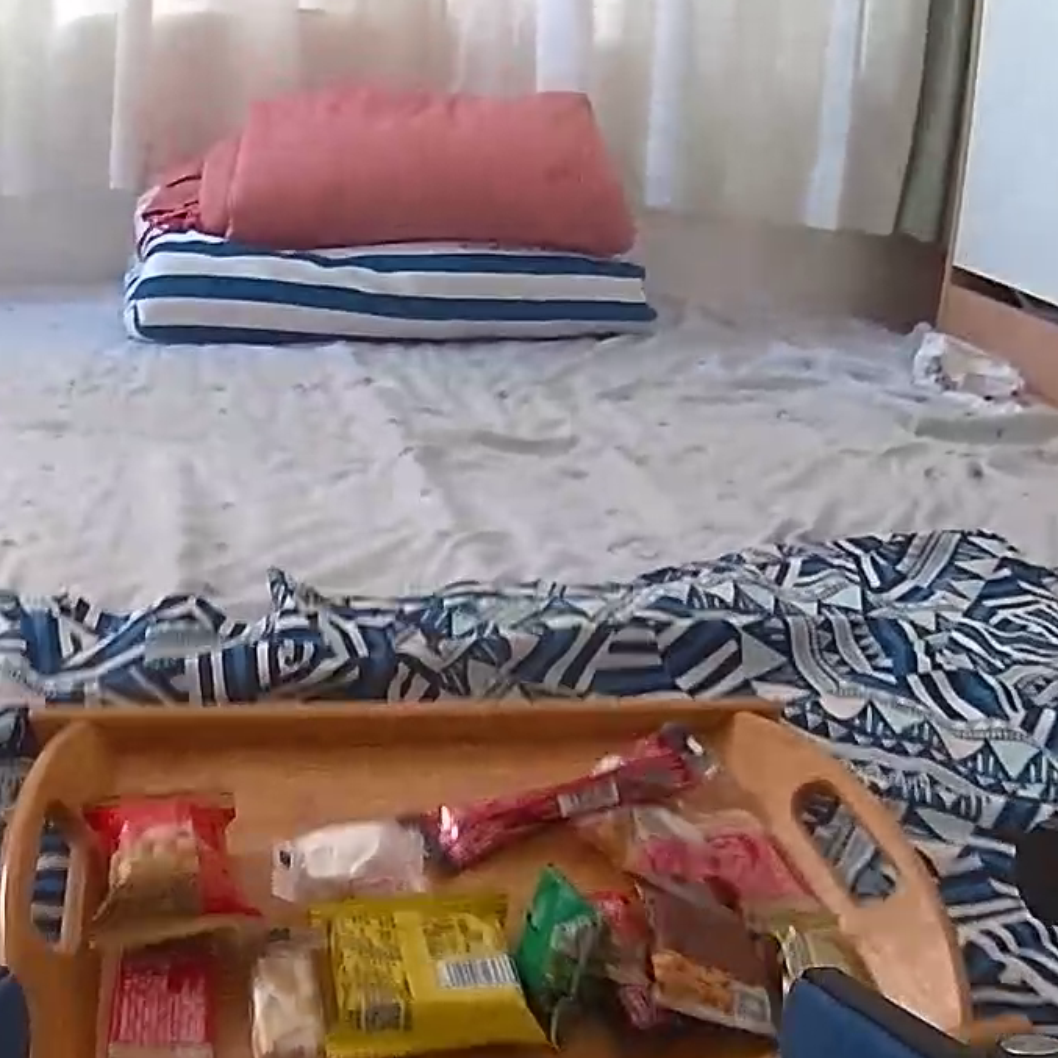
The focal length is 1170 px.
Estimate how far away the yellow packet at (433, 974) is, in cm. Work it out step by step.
Real span ≈ 6.5 cm
Opposite edges: (333, 983), (514, 967)
Apparent span = √((514 − 333)² + (983 − 967)²) = 182 px
Distance = focal length × real span ÷ apparent span = 1170 × 6.5 ÷ 182 = 41.8 cm
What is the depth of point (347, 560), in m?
0.783
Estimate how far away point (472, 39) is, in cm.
156.6
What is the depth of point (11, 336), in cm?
133.1
